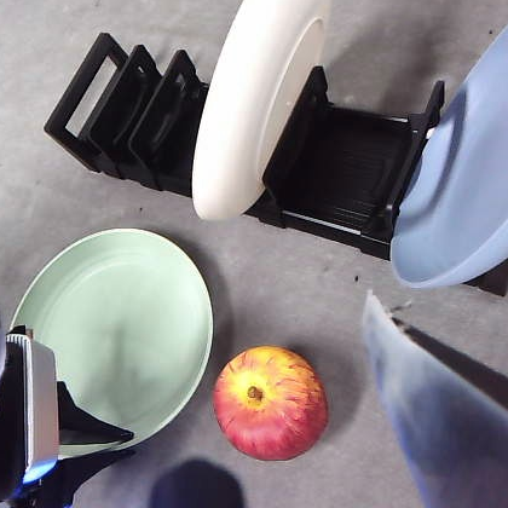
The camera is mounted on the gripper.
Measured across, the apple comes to 7.3 cm.
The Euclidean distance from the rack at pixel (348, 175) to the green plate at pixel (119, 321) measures 23.2 cm.
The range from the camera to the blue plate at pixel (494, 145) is 35.7 cm.
